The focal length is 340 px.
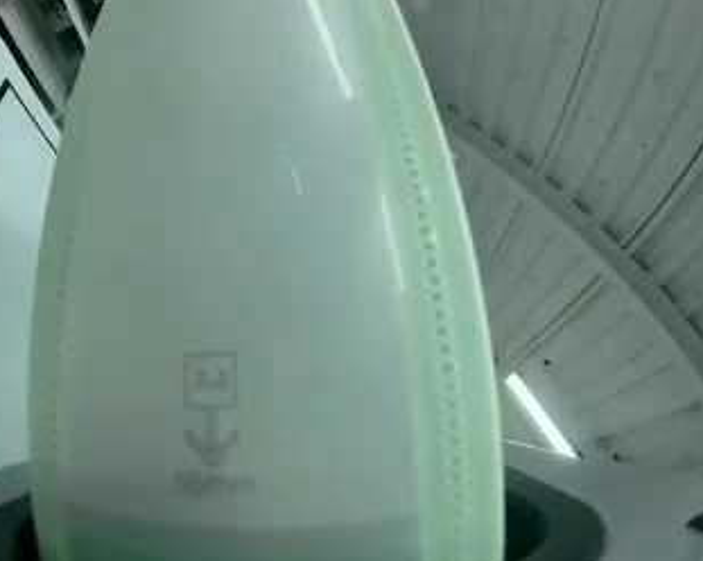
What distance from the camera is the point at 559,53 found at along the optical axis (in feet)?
5.217

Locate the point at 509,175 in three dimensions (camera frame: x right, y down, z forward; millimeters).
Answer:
(1054, -678, 2180)

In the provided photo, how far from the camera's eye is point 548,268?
2.489m

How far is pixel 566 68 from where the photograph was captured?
5.309 feet

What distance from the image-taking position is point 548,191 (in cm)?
208.9

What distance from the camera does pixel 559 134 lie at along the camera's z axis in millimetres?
1896

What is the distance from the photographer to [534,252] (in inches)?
100.51

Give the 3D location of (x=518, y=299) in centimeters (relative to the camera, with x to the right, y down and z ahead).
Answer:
(145.8, 16.6, 293.8)

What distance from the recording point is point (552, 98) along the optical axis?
179.7 centimetres

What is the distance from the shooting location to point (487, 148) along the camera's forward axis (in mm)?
2310

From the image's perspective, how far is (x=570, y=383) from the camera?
8.951 ft
